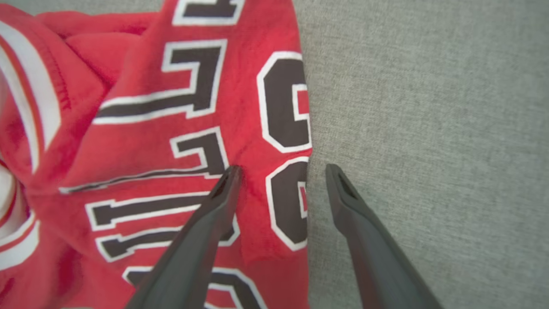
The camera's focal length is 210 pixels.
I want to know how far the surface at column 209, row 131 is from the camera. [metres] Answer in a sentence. From the viewpoint of this photo, the surface at column 209, row 131 is 0.100m away.
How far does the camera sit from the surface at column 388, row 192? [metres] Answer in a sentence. Looking through the camera, the surface at column 388, row 192 is about 0.103m away.
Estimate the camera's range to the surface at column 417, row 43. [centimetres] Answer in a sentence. The surface at column 417, row 43 is at a depth of 10.9cm.
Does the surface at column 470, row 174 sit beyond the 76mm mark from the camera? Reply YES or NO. YES
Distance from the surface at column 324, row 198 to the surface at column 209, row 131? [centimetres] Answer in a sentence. The straight-line distance between the surface at column 209, row 131 and the surface at column 324, row 198 is 6.5cm.
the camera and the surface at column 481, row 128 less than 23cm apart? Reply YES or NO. YES
